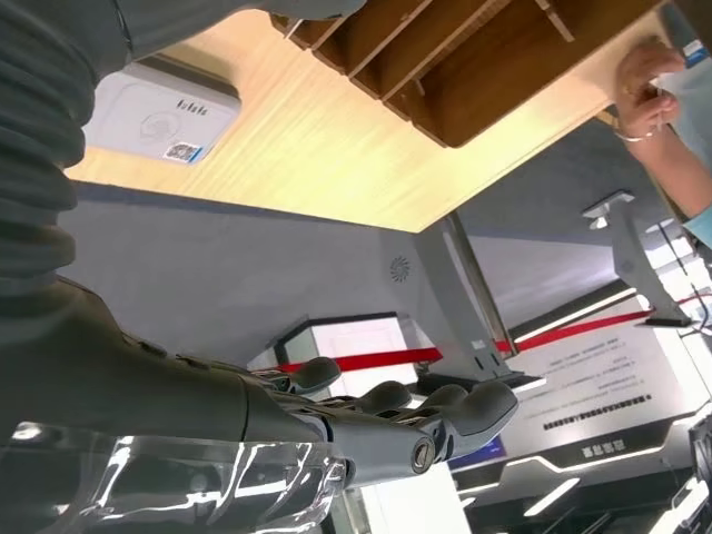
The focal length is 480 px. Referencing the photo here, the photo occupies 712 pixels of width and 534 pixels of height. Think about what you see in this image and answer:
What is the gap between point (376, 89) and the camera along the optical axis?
0.958ft

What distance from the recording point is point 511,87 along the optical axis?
285mm

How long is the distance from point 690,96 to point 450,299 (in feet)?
3.062

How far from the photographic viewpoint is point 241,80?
394mm

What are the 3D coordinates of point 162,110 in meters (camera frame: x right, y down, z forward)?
(-0.138, -0.113, 0.359)

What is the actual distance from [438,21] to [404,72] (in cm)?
3.3

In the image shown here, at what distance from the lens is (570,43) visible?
25.9 centimetres

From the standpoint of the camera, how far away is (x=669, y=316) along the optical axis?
2.913 meters

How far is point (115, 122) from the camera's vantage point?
1.167 feet

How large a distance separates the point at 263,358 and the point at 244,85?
12.275 ft

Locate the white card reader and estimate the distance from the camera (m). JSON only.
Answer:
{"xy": [158, 111], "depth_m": 0.359}

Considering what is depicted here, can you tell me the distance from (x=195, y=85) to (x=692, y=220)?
0.801 m

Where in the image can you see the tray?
(450, 57)

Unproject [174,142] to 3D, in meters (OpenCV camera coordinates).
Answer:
(-0.142, -0.098, 0.391)

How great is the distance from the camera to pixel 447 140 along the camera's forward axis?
0.315 m

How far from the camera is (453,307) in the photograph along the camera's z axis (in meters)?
1.580
